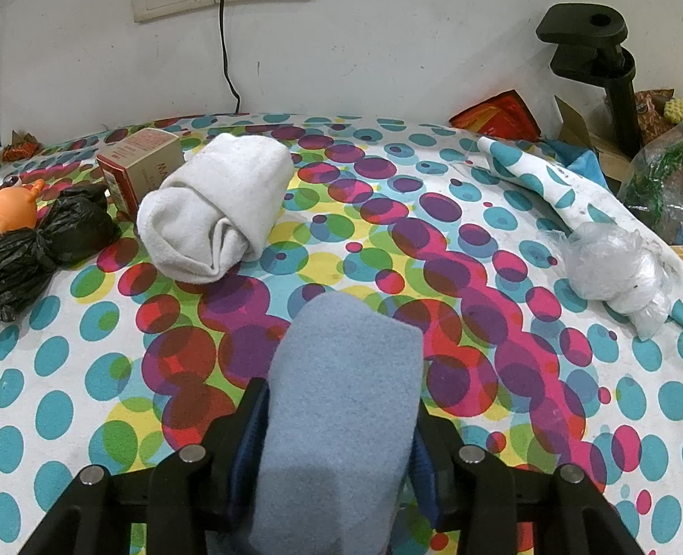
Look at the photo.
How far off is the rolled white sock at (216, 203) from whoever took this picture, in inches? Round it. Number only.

6

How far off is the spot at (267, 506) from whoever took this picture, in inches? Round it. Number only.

3

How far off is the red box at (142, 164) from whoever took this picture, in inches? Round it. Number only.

6

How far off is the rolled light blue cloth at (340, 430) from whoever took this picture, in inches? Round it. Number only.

3

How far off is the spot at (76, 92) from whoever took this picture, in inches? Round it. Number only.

10

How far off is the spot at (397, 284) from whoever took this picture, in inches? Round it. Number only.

6

